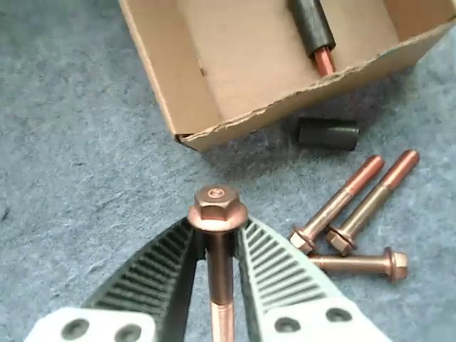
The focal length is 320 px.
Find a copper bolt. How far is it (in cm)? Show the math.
Location: (340, 238)
Edges: (333, 246), (416, 164)
Size in the image = sqrt((416 - 333)^2 + (246 - 164)^2) = 117 px
Real size ≈ 7.2 cm
Distance from the camera = focal length * real size / size in the image = 320 * 7.2 / 117 = 19.7 cm
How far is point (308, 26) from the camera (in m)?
0.19
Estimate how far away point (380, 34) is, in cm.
20.3
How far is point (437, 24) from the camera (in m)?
0.16
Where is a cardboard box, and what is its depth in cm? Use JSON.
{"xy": [229, 67], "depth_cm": 21.5}
